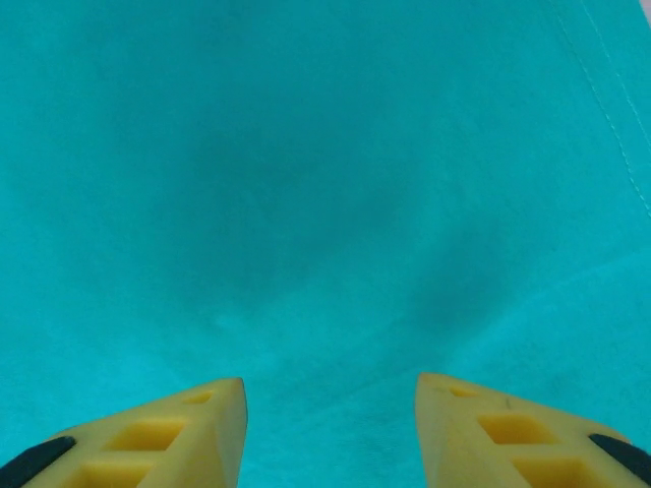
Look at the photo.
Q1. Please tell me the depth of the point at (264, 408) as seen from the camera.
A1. Roughly 12.2 centimetres.

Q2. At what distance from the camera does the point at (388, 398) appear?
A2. 12.3 centimetres, roughly.

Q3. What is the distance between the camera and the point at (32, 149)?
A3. The camera is 10.4 centimetres from the point at (32, 149).

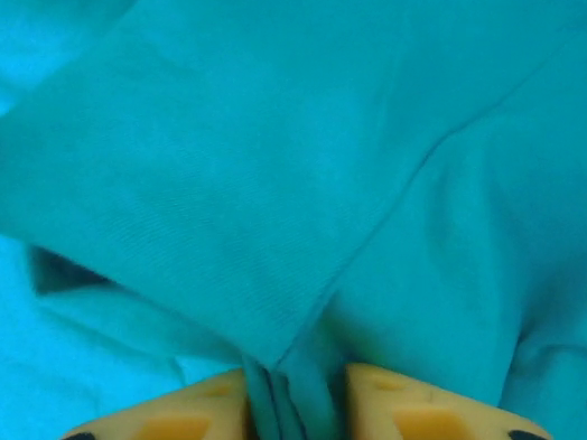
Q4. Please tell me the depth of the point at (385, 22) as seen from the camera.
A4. Roughly 10.7 centimetres.

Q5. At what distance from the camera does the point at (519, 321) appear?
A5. 10.8 centimetres, roughly.

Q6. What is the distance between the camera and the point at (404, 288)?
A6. The camera is 9.4 centimetres from the point at (404, 288).

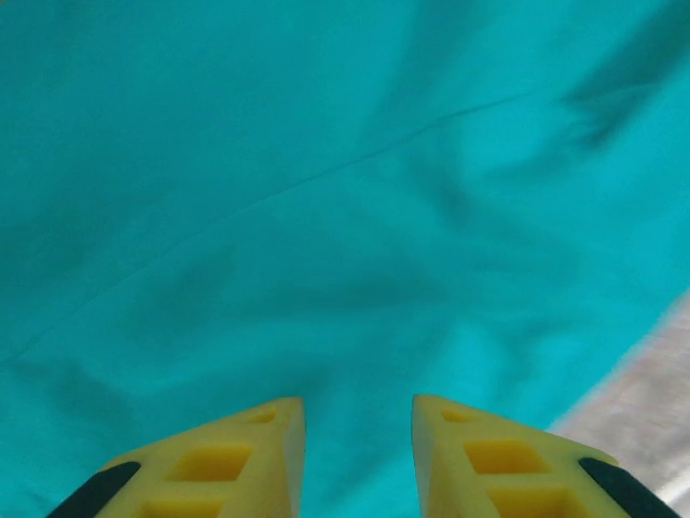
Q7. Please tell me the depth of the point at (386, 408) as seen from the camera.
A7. Roughly 14.4 centimetres.

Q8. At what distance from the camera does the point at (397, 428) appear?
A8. 14.8 centimetres, roughly.

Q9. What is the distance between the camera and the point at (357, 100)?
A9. The camera is 11.4 centimetres from the point at (357, 100).

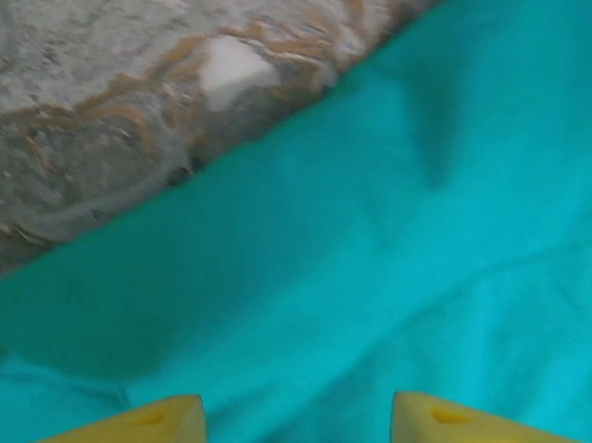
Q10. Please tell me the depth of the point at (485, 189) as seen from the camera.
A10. Roughly 13.5 centimetres.

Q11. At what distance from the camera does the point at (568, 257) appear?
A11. 16.5 centimetres, roughly.

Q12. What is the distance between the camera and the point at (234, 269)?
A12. The camera is 11.8 centimetres from the point at (234, 269).

